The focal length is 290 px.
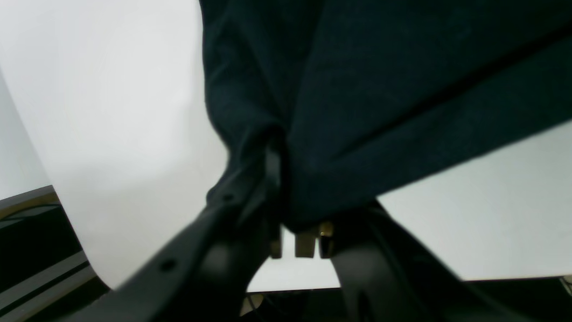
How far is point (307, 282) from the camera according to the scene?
0.715ft

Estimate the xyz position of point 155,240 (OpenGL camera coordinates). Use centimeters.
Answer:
(-12.6, -7.8, -28.9)

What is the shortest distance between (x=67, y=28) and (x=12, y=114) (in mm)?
162

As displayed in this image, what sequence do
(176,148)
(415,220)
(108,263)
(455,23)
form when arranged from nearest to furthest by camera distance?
(455,23)
(415,220)
(176,148)
(108,263)

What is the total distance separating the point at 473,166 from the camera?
0.150 m

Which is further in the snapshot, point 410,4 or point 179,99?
point 179,99

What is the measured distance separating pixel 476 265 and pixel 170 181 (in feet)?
0.763

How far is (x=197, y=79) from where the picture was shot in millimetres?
212

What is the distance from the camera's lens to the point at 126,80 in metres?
0.244

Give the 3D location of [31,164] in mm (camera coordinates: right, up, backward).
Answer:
(-301, -4, -357)

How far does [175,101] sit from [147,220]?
0.128m

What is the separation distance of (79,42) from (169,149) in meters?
0.120

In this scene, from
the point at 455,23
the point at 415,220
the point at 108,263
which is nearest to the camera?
the point at 455,23

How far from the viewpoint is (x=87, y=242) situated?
0.352m

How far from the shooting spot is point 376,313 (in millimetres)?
68

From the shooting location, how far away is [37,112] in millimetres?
315

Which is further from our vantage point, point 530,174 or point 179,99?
point 179,99

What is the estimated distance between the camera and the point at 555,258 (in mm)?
145

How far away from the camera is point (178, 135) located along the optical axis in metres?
0.236

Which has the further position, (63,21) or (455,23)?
(63,21)

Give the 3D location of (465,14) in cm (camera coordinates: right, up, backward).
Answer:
(7.6, 6.2, -12.1)

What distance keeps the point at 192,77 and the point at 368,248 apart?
0.612 feet

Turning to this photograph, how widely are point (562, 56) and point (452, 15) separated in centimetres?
4.5
